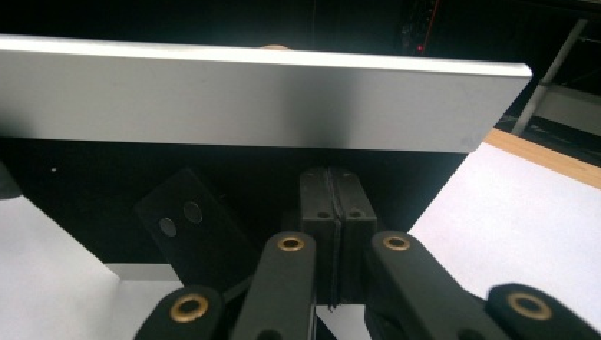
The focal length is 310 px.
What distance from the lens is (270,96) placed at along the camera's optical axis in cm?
8.0

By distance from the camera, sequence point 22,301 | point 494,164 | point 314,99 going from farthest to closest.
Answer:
point 494,164, point 22,301, point 314,99

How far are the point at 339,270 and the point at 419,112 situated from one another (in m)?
0.058

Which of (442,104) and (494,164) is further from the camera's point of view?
(494,164)

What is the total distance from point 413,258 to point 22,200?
0.947 ft

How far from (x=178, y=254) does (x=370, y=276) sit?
8.8 cm

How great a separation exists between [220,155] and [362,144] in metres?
0.052

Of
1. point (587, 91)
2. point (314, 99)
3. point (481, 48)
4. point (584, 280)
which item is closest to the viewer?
point (314, 99)

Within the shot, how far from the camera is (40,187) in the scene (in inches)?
4.96

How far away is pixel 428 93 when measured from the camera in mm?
97

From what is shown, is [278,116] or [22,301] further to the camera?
[22,301]

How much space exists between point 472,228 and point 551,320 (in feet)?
0.728

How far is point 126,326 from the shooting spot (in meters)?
0.168

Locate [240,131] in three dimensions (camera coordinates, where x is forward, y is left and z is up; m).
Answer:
(0.107, 0.021, 0.013)

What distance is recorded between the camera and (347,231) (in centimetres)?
7.5

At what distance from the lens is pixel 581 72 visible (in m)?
1.340

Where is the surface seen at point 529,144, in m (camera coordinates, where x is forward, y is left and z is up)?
(0.387, -0.286, 0.032)

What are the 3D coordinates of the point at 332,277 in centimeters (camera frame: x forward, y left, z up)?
(8.0, -0.8, -2.8)

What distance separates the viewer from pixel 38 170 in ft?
0.387

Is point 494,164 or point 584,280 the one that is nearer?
point 584,280

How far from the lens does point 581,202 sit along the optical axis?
11.02 inches

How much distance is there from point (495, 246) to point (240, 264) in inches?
8.32

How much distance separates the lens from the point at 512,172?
1.013 ft
